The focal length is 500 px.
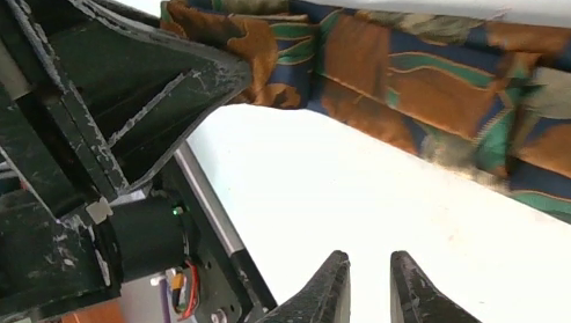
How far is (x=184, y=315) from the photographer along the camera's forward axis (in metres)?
0.440

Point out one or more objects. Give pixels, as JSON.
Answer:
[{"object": "tie", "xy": [570, 107]}]

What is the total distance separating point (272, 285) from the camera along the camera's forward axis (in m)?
0.354

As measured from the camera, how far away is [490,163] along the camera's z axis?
0.170m

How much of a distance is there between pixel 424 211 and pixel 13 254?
268 millimetres

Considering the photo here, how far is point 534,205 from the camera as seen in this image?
6.34 inches

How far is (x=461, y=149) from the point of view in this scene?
18.5 cm

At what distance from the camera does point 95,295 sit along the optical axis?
1.213 feet

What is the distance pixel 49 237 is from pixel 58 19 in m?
0.230

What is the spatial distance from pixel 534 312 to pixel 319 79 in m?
0.148

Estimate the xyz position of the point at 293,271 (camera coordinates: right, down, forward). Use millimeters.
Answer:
(6, 72, 328)

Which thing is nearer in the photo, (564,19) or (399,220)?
(564,19)

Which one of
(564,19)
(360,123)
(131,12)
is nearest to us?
(564,19)

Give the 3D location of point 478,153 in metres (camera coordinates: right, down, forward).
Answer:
(0.071, -0.003, 0.175)

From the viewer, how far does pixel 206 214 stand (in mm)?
404

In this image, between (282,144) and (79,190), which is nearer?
(79,190)

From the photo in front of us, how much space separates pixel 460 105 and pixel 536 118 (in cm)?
3.3

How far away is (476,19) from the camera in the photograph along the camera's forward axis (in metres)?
0.183
